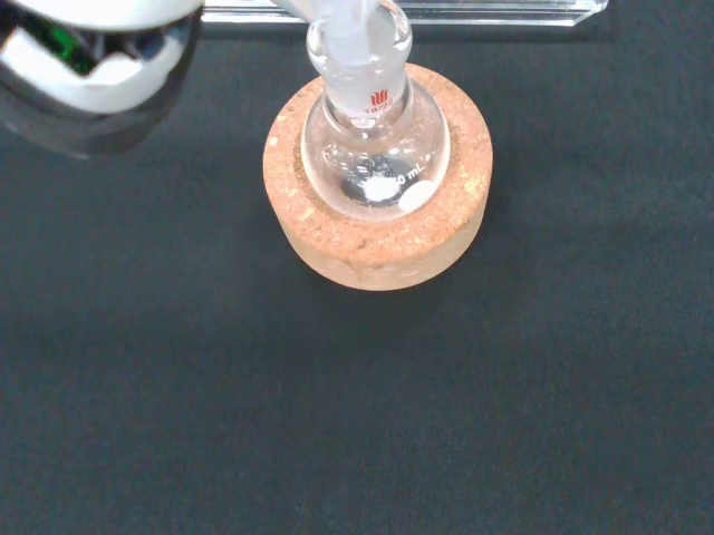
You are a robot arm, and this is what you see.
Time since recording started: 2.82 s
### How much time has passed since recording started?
2.82 s

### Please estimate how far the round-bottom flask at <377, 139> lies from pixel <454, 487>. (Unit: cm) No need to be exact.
~11 cm.

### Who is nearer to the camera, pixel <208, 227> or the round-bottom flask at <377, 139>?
The round-bottom flask at <377, 139>.

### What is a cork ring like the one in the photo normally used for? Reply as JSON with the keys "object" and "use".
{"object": "cork ring", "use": "holding a round-bottom flask upright"}

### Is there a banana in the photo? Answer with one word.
No

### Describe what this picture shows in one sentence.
A clear glass flask sits in a round cork ring on a dark surface, with a shiny rounded object at the upper left and a clear plastic or glass edge along the top.

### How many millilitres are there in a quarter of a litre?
There are 250 millilitres in a quarter of a litre.

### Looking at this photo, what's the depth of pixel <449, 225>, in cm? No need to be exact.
~22 cm.

